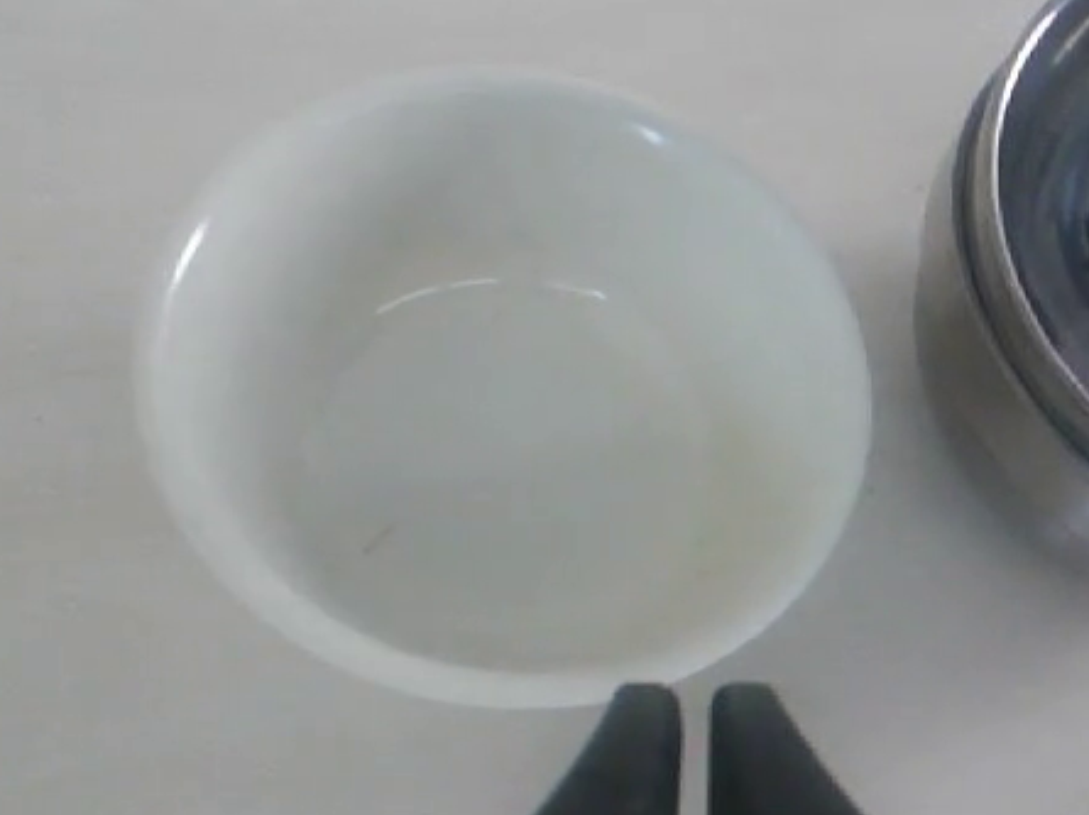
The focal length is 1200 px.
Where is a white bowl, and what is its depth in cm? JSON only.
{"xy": [507, 375], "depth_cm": 26.1}
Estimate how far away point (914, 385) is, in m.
0.294
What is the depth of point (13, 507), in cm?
23.9
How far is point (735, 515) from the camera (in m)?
0.251
